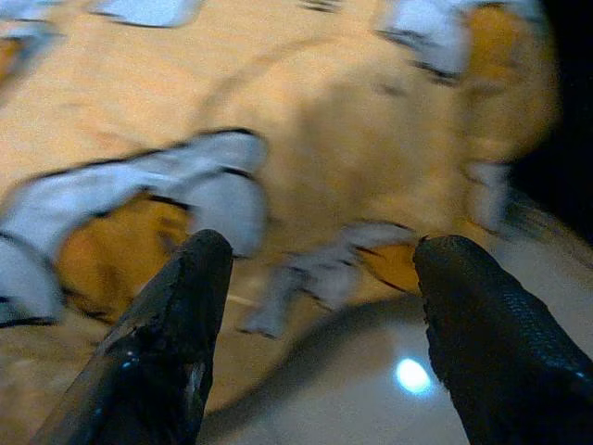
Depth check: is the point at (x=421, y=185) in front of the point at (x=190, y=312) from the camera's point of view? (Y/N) N.
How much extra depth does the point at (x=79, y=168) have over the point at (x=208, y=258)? 257 mm.
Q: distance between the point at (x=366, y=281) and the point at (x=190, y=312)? 526 mm.
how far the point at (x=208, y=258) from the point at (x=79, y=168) 318 mm.
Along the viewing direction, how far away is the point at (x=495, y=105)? 508 mm.
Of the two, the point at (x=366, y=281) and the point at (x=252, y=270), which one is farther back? The point at (x=366, y=281).
